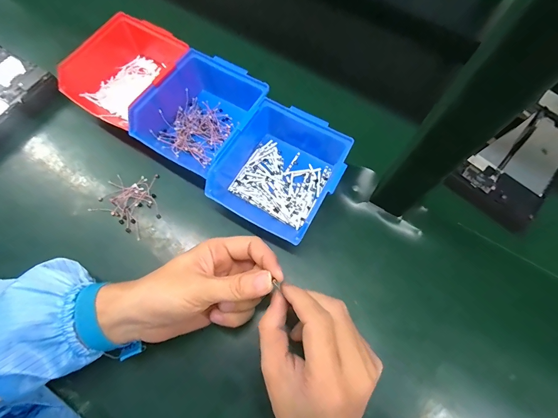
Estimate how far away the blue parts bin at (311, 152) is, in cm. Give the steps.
Opposite edges: (315, 117), (251, 223)
Real size ≈ 14.8 cm
Apparent size = √((315 - 251)² + (223 - 117)²) = 124 px
Focal length ≈ 300 px
Distance from the camera = focal length × real size / apparent size = 300 × 14.8 / 124 = 35.8 cm
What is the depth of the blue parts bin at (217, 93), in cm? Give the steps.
Opposite edges: (227, 61), (158, 153)
Real size ≈ 14.6 cm
Apparent size = √((227 - 158)² + (153 - 61)²) = 115 px
Distance from the camera = focal length × real size / apparent size = 300 × 14.6 / 115 = 38.1 cm
